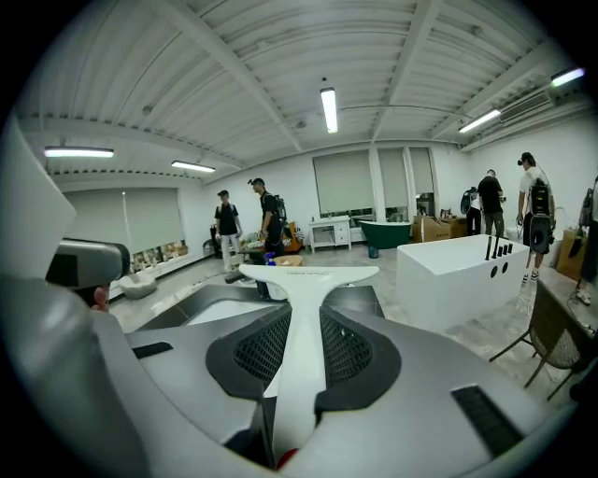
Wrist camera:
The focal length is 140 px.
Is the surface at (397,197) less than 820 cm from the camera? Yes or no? Yes
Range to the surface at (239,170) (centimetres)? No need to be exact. About 390 cm
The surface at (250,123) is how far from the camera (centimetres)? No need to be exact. About 209 cm
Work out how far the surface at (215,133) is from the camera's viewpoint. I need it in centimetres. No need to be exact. About 205 cm
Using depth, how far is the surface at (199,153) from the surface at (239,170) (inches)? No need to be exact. About 63 in
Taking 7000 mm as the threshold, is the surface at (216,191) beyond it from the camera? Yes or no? No
